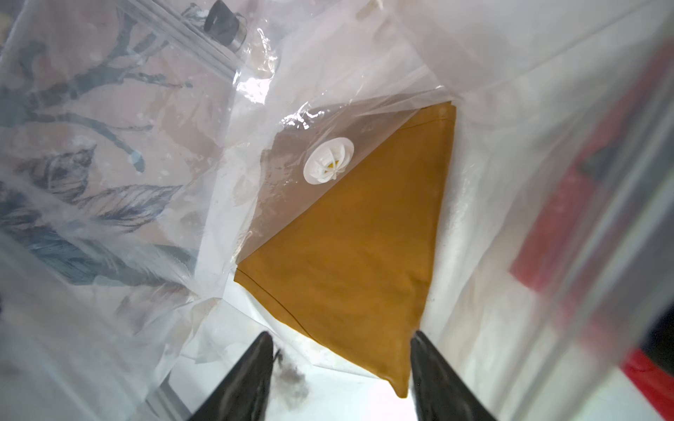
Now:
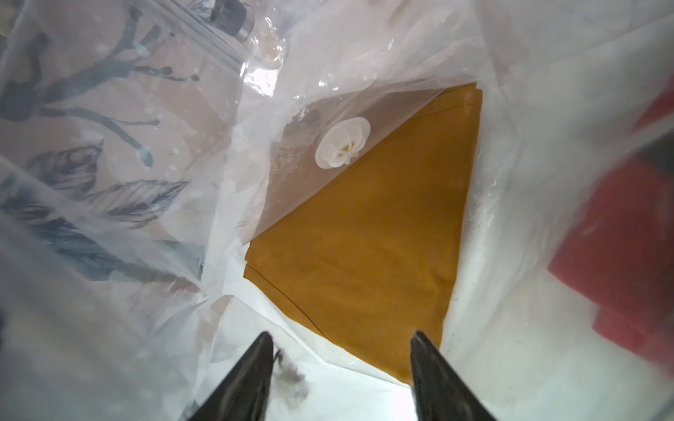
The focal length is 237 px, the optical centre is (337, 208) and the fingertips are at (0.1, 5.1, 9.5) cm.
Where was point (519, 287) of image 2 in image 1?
[485, 287]
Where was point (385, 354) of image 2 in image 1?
[366, 352]
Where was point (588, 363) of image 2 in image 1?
[541, 356]
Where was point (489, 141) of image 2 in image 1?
[463, 151]
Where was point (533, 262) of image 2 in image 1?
[497, 264]
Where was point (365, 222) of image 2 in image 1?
[350, 228]
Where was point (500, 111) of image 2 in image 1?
[472, 124]
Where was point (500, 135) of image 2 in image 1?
[472, 145]
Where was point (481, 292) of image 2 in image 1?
[452, 293]
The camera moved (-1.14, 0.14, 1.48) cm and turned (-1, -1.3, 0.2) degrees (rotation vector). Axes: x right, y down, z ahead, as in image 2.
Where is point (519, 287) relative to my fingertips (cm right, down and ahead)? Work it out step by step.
Same point in image 1: (485, 287)
Lens distortion: small
Without the rotation = (485, 287) rotated by (1, 1.3, -0.2) degrees = (492, 283)
Disparity in x = 492 - 519 = -27 px
Pixels from centre = 492 - 337 = 155 px
Depth = (focal length × move right - pixels from centre × move ahead) / disparity = (237 × (-1.14) - 155 × 1.48) / (-27) = (-270.18 - 229.4) / (-27) = -499.58 / (-27) = 18.5 cm
Right of the camera ≈ 14.2 cm
Down from the camera ≈ 5.8 cm
Offset = (right, down, depth) - fingertips = (14.2, 5.8, 18.5) - (0.1, 5.1, 9.5) = (14.1, 0.7, 9.0) cm
Between the fingers? no
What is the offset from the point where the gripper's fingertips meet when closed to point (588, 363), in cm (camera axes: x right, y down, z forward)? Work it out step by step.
Same point in image 1: (541, 356)
Lens distortion: small
Without the rotation = (541, 356) rotated by (1, 1.3, -0.2) degrees = (549, 352)
Disparity in x = 549 - 588 = -39 px
Pixels from centre = 549 - 337 = 212 px
Depth = (focal length × move right - pixels from centre × move ahead) / disparity = (237 × (-1.14) - 212 × 1.48) / (-39) = (-270.18 - 313.76) / (-39) = -583.94 / (-39) = 15.0 cm
Right of the camera ≈ 15.9 cm
Down from the camera ≈ 9.3 cm
Offset = (right, down, depth) - fingertips = (15.9, 9.3, 15.0) - (0.1, 5.1, 9.5) = (15.8, 4.2, 5.5) cm
Between the fingers? no
